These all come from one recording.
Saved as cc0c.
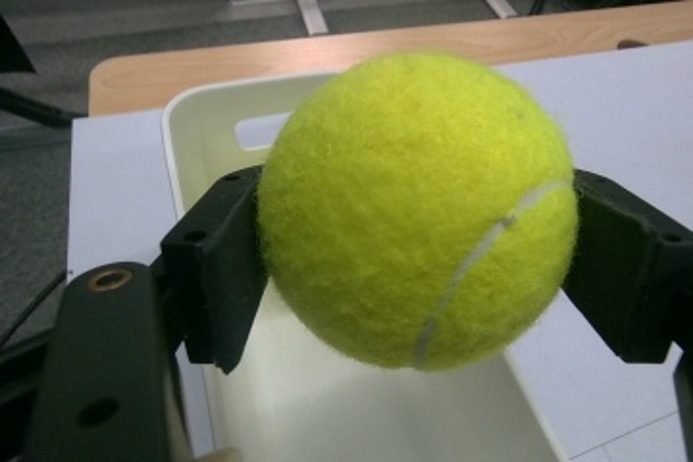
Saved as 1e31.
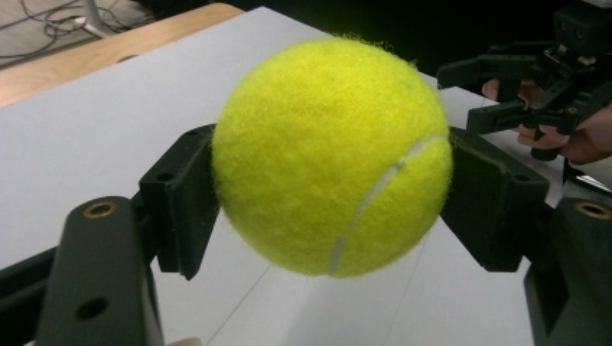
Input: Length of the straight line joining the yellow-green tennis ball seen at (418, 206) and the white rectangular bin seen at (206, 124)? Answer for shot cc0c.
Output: 18.3 cm.
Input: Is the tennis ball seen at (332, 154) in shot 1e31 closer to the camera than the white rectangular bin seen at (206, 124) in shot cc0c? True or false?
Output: True.
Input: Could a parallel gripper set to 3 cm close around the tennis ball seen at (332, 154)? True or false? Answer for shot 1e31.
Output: False.
